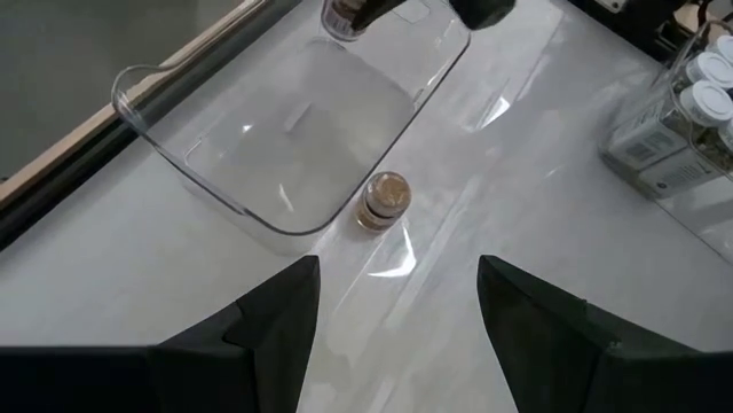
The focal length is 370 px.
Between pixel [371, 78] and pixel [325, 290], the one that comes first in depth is pixel [325, 290].
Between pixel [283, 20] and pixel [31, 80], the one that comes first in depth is pixel [283, 20].
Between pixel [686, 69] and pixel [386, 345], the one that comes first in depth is pixel [386, 345].
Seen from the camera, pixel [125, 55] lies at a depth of one hundred thirty-three centimetres.
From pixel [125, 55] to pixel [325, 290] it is one hundred forty-six centimetres.
